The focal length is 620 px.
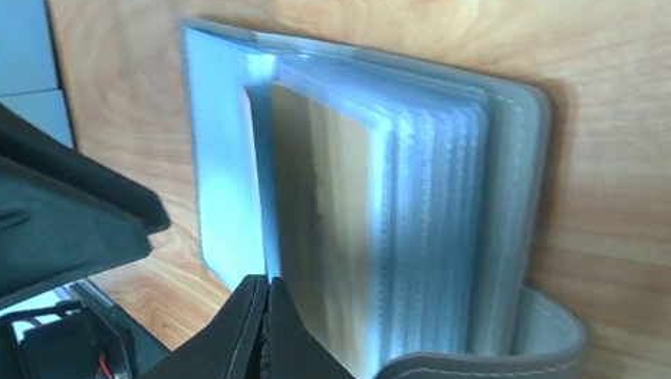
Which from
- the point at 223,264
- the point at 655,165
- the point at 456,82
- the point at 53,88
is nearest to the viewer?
the point at 655,165

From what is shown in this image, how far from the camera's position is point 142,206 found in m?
0.19

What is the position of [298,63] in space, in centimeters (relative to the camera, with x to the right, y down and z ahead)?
(-1.0, -3.2, 16.0)

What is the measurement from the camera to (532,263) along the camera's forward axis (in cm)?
13.0

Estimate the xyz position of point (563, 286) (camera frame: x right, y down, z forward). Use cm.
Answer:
(4.5, 1.9, 12.5)

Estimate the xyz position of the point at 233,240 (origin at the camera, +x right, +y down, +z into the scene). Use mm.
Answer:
(-38, 19, 226)

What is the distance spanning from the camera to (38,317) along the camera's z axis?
0.52 metres

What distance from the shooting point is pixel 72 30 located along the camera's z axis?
397 mm

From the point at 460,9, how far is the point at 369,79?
0.96 inches

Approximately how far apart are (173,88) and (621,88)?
207mm

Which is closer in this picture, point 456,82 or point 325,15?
point 456,82

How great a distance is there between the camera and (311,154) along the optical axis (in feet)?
0.51

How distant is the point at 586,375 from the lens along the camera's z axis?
0.12 m

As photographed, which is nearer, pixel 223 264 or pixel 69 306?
pixel 223 264

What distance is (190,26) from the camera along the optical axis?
0.23m

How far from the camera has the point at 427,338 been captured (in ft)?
0.45

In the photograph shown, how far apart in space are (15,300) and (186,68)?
0.366ft

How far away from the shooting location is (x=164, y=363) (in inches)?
3.46

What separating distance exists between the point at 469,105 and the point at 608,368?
5.7 cm

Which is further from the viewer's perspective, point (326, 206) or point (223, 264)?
point (223, 264)

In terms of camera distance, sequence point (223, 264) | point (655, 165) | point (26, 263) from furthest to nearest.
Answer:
1. point (223, 264)
2. point (26, 263)
3. point (655, 165)

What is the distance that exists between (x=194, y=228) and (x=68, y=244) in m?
0.11

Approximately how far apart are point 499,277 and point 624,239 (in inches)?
0.98
